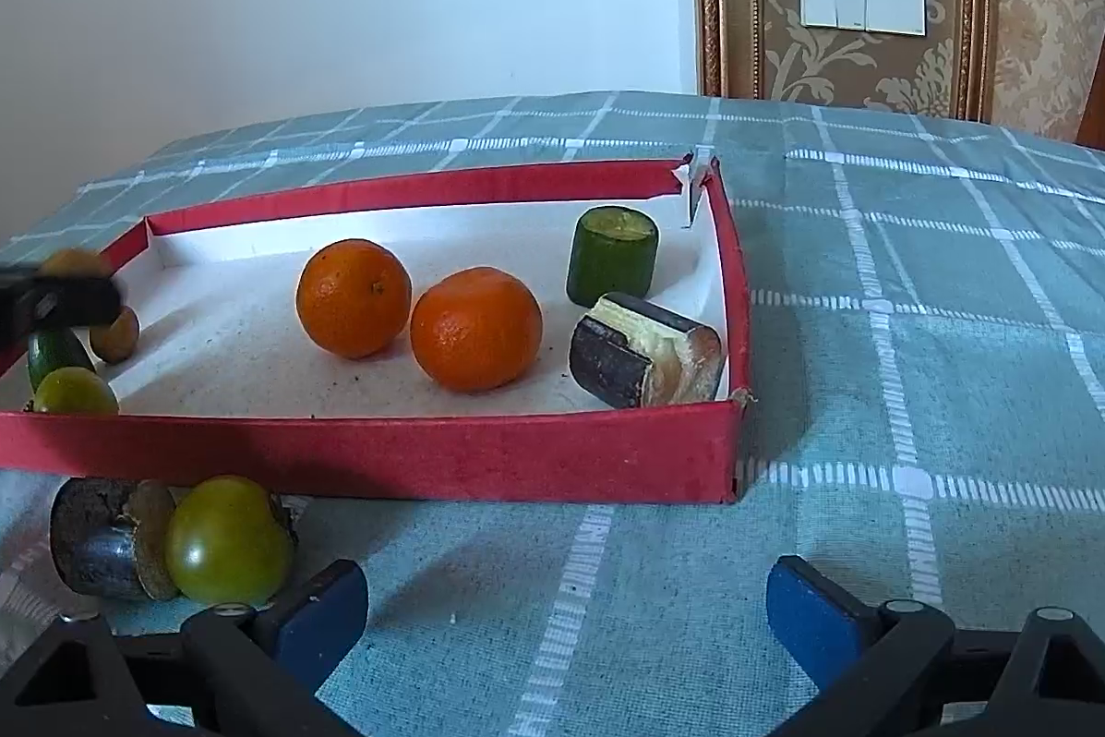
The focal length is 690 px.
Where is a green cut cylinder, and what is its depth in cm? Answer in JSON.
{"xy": [613, 253], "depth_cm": 25.5}
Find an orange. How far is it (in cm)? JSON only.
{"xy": [474, 328], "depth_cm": 21.7}
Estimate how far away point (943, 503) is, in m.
0.17
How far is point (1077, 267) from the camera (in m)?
0.29
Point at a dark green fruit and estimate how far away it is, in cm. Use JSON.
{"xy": [229, 540], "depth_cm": 15.1}
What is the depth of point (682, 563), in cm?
16.9
